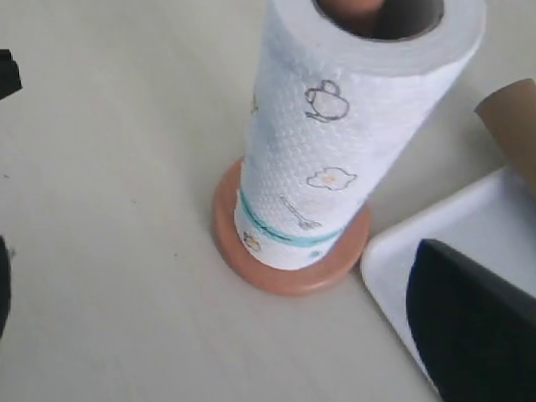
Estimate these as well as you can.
Q1. Hit the brown cardboard tube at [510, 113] sideways toward the nearest side edge of the frame. Which way is that, left or right?
A1. right

Q2. The brown cardboard tube would end up on which side, left or right, if the picture were turned through 180°?
A2. left

Q3. Could a small rightward step, from the camera's view, help line the gripper up with the roll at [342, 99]?
A3. yes

Q4. In a depth image where larger numbers mean farther from the camera, which would have the smaller value, the brown cardboard tube or the roll?
A4. the roll

